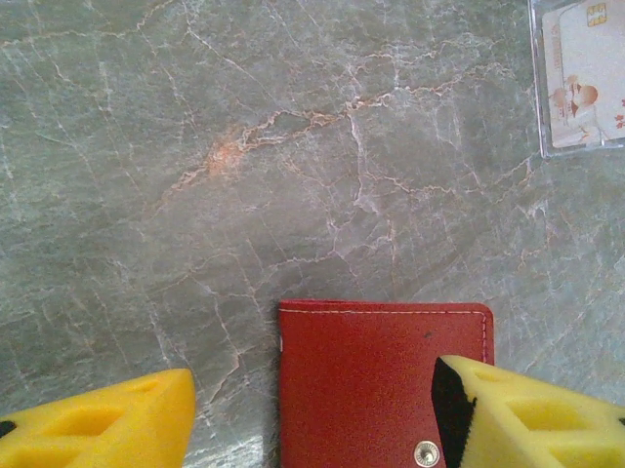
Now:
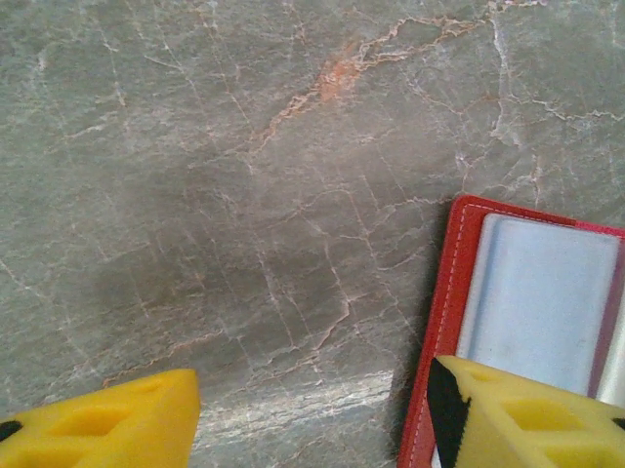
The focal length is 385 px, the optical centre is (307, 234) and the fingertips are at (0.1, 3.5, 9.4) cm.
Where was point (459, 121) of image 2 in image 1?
[328, 193]
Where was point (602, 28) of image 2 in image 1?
[428, 125]
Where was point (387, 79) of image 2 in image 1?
[266, 159]
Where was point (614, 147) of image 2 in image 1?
[446, 213]
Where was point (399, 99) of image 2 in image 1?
[278, 175]
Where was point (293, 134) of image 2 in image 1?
[184, 204]
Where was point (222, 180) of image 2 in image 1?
[114, 248]
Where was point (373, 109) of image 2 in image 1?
[255, 183]
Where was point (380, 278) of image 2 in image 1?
[266, 330]
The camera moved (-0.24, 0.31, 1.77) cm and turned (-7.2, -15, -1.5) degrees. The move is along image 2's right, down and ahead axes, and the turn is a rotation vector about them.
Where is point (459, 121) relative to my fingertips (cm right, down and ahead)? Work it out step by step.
Same point in image 1: (328, 193)
Lens distortion: small, but there's too little parallax to triangulate reliably
Depth by eye ≈ 13.3 cm
Right of the camera = (x - centre x) · depth / focal length = (459 - 307) · 13.3 / 385 = 5.3 cm
Down from the camera = (y - centre y) · depth / focal length = (121 - 234) · 13.3 / 385 = -3.9 cm
From the fingertips = (right, down, depth) - fingertips = (5.3, -3.9, 13.3) - (0.1, 3.5, 9.4) = (5.2, -7.4, 3.9) cm
Is that point where the fingertips would close? no
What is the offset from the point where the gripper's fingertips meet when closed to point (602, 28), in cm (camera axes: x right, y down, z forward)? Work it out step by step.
Same point in image 1: (428, 125)
Lens distortion: small
With the camera's turn undone = (428, 125) rotated by (7.2, 15, 1.5) degrees = (566, 56)
Shift in x = 566 - 602 = -36 px
Pixels from centre = 566 - 307 = 259 px
Depth = (focal length · move right - pixels from centre · move ahead) / shift = (385 · (-0.24) - 259 · 1.77) / (-36) = (-92.4 - 458.43) / (-36) = -550.83 / (-36) = 15.3 cm
Right of the camera = (x - centre x) · depth / focal length = (602 - 307) · 15.3 / 385 = 11.7 cm
Down from the camera = (y - centre y) · depth / focal length = (28 - 234) · 15.3 / 385 = -8.2 cm
From the fingertips = (right, down, depth) - fingertips = (11.7, -8.2, 15.3) - (0.1, 3.5, 9.4) = (11.6, -11.7, 5.9) cm
Is that point where the fingertips would close? no
